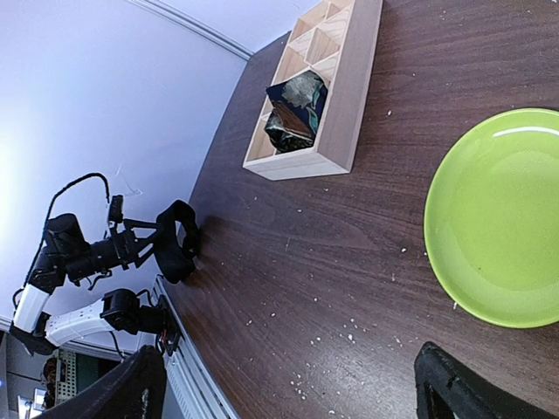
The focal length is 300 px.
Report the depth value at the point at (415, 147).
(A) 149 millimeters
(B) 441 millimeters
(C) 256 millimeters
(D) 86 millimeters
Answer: C
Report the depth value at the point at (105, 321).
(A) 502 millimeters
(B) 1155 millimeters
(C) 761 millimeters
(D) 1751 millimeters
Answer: A
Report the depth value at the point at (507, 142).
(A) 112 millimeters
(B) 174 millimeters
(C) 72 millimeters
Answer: B
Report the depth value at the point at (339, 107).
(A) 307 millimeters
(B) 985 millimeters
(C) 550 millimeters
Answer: A
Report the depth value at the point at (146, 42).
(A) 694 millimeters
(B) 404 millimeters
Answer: A
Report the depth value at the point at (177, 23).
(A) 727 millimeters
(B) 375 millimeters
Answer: A
